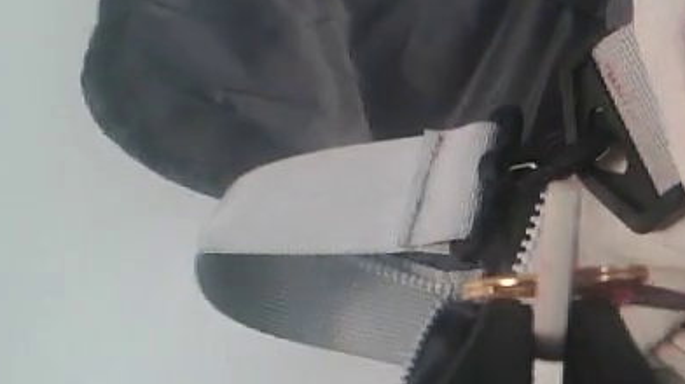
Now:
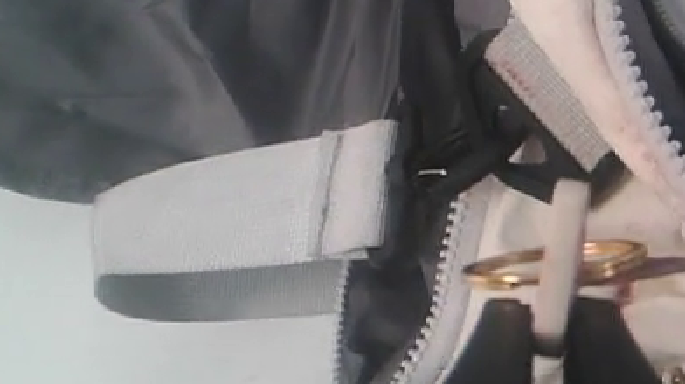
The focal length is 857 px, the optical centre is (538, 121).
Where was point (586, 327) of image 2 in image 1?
on the gripper
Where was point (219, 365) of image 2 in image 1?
out of view
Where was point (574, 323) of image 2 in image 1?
on the gripper
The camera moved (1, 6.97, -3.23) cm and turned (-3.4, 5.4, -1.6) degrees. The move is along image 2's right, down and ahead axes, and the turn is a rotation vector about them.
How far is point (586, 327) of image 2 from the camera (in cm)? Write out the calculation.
In image 1: it moves with the camera, so can't triangulate
Depth ≈ 10.5 cm
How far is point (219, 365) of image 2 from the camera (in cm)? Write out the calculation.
In image 1: out of view, so can't triangulate
Depth ≈ 33.9 cm
